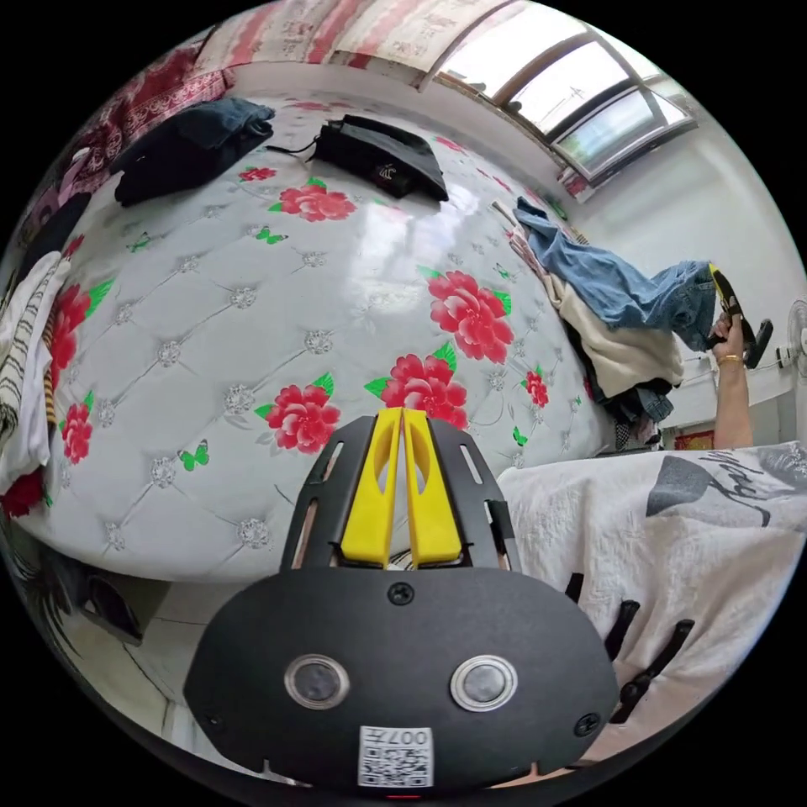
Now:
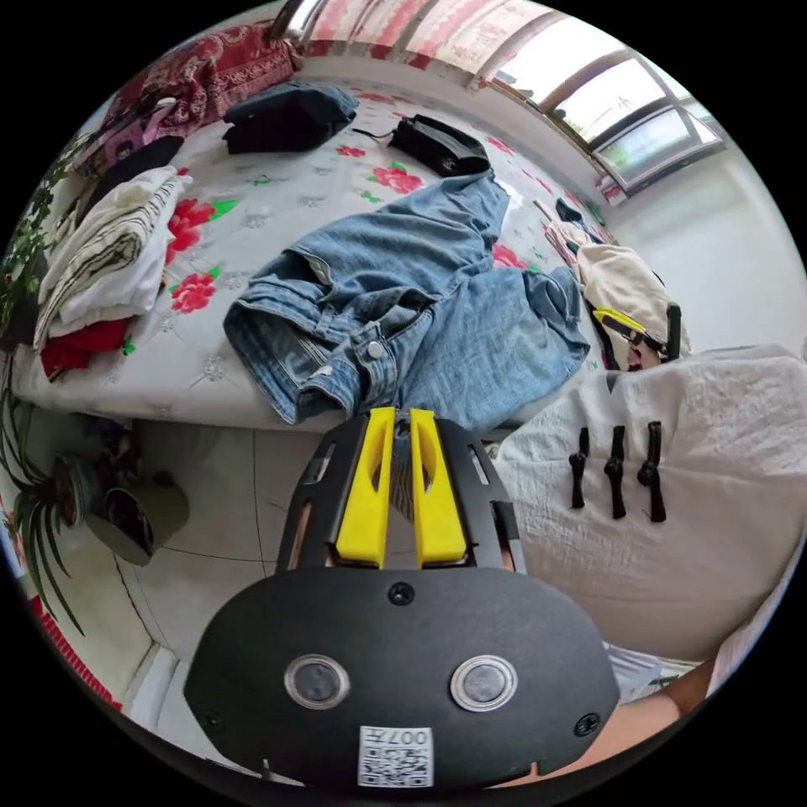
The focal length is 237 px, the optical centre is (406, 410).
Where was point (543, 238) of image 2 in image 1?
[508, 248]
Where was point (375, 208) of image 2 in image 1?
[272, 251]
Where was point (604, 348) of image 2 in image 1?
[588, 372]
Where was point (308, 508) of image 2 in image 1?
on the gripper
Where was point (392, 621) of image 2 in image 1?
on the gripper
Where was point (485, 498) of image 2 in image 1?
on the gripper
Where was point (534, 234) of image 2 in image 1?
[496, 246]
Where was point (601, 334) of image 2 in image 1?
[583, 356]
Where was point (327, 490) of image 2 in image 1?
on the gripper
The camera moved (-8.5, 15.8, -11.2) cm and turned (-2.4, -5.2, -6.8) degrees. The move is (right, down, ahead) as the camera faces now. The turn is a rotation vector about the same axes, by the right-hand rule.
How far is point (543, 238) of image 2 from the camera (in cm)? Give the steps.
In image 1: (508, 248)
Lens distortion: too large to triangulate
Depth by eye ≈ 62.9 cm
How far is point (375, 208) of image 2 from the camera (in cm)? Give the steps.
In image 1: (272, 251)
Lens distortion: too large to triangulate
Depth by eye ≈ 40.1 cm
